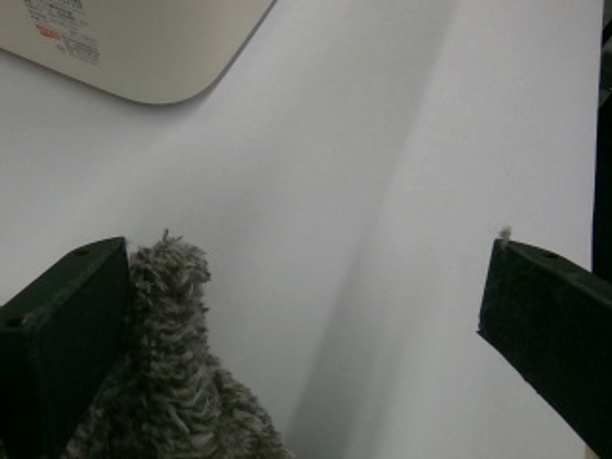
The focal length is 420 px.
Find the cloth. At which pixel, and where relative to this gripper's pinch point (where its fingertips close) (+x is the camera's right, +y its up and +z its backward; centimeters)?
(173, 383), offset (-2.9, -2.7, 2.4)

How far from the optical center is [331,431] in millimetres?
142

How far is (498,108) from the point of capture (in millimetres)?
226

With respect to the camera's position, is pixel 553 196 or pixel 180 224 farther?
pixel 553 196

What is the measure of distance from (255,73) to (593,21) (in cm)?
21.9

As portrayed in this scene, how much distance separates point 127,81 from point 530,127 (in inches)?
7.83

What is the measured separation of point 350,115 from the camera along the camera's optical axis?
20.6 cm

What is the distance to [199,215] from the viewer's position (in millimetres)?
169

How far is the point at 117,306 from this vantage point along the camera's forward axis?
86 mm

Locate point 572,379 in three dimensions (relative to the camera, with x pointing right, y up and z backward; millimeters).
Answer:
(47, -27, -77)

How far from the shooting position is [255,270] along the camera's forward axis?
163mm

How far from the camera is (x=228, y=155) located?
0.18 meters

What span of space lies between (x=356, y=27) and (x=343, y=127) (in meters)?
0.07

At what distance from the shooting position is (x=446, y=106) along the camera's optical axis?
220mm

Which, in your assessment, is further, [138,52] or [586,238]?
[586,238]

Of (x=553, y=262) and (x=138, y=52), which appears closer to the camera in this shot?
(x=553, y=262)

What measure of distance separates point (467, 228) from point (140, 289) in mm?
145

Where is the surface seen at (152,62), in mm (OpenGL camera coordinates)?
(-61, 66, -158)
